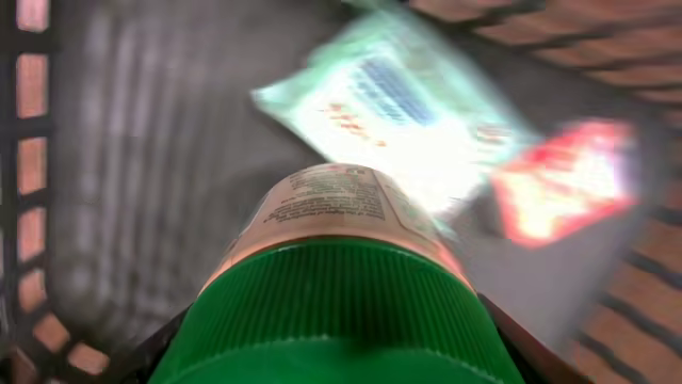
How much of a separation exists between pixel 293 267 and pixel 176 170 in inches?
6.47

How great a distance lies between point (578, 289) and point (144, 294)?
0.314 m

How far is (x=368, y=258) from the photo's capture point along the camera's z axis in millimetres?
63

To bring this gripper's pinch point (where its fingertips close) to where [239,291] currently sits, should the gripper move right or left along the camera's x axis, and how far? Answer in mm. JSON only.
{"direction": "left", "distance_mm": 17}

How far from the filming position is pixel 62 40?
16.1 cm

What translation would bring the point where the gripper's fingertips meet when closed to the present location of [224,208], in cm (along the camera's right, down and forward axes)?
(-7.1, -2.4, 11.6)

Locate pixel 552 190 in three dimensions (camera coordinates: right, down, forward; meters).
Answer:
(0.130, -0.001, 0.213)

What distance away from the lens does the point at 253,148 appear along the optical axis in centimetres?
20.2

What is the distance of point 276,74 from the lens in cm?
19.0

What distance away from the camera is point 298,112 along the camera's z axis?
17.5 centimetres

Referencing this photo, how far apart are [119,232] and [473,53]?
0.756ft

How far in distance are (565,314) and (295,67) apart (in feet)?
0.893

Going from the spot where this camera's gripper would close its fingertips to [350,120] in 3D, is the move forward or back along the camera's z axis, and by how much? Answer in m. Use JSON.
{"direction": "forward", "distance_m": 0.081}

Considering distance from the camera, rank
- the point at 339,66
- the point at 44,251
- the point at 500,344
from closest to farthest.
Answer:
the point at 500,344, the point at 339,66, the point at 44,251

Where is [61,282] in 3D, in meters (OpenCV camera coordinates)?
(-0.168, 0.053, 0.204)

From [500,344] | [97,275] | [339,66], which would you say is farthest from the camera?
[97,275]

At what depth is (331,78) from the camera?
169 millimetres

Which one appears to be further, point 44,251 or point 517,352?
point 44,251

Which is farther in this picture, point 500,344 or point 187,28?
point 187,28

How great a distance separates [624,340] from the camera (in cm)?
23.6

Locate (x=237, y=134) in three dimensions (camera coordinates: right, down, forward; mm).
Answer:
(-60, -33, 198)

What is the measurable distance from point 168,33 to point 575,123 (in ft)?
0.782

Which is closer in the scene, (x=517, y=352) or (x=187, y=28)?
(x=517, y=352)

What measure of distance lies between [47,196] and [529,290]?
0.318m

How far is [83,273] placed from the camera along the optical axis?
0.685 feet

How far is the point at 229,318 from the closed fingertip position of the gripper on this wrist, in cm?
4.6

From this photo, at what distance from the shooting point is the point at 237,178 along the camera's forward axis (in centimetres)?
20.6
